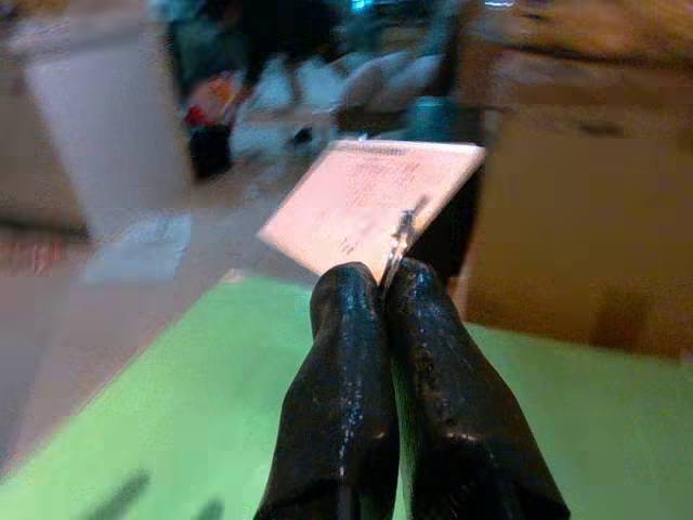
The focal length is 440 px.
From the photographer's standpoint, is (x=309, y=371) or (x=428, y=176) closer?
(x=309, y=371)

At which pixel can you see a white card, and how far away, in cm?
(368, 199), 14.0 cm

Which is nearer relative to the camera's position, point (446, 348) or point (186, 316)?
point (446, 348)

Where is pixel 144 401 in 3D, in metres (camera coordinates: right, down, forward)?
(-0.182, 0.130, 0.393)

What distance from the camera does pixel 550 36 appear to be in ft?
1.51

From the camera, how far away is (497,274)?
47.2 centimetres

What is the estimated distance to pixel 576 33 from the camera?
432 mm

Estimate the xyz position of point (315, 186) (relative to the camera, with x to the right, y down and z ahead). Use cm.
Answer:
(-1.1, -2.4, 15.1)

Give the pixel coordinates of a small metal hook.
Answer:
(404, 229)

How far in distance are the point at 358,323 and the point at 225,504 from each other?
0.31m

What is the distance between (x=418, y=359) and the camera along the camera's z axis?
6.8 centimetres

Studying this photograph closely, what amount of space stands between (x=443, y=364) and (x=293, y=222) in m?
0.09

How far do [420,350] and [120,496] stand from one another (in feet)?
1.13

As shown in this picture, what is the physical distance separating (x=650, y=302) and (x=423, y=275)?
1.444 ft

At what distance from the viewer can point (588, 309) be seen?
45.2cm

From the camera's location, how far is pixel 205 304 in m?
0.51

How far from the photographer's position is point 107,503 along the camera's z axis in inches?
12.38

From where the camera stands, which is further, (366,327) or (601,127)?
(601,127)

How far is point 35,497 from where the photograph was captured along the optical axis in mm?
320
